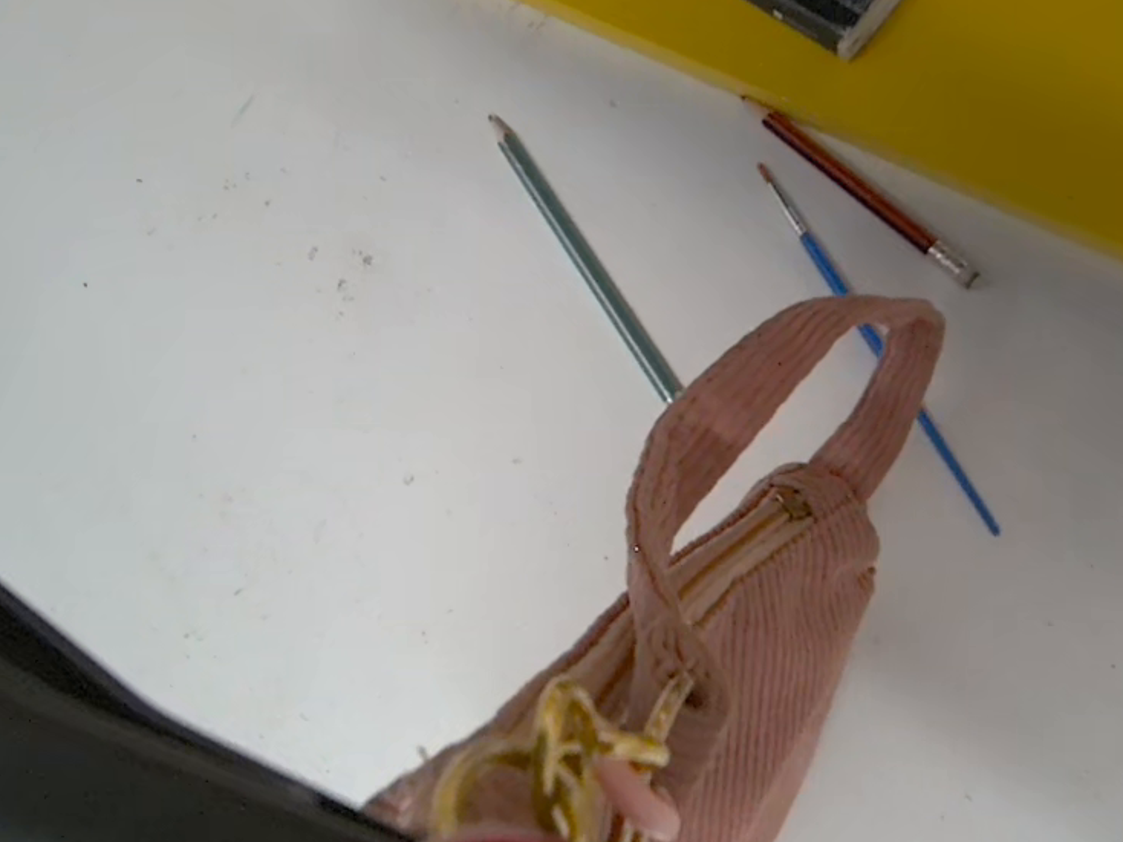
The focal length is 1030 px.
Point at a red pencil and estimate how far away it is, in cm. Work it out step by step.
Location: (796, 138)
Opposite edges: (764, 112), (974, 280)
Size in the image = √((974 − 764)² + (280 − 112)²) = 269 px
True size ≈ 10.4 cm
Depth = focal length × true size ÷ size in the image = 1030 × 10.4 ÷ 269 = 39.8 cm
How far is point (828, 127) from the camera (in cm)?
40.4
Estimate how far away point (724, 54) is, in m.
0.42
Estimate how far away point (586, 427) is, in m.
0.40
